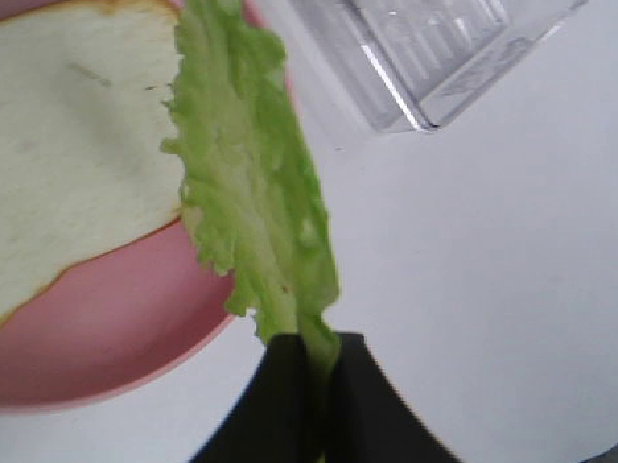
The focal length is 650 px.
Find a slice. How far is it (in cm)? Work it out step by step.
Location: (31, 120)
Opposite edges: (10, 19), (86, 259)
Size in the image = √((86 − 10)² + (259 − 19)²) = 252 px
Actual size ≈ 9.9 cm
Depth = focal length × actual size / size in the image = 650 × 9.9 / 252 = 25.5 cm
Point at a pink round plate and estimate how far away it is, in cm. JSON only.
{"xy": [127, 311], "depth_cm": 28.3}
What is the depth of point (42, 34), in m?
0.261
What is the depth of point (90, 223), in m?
0.263
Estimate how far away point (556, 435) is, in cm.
39.1
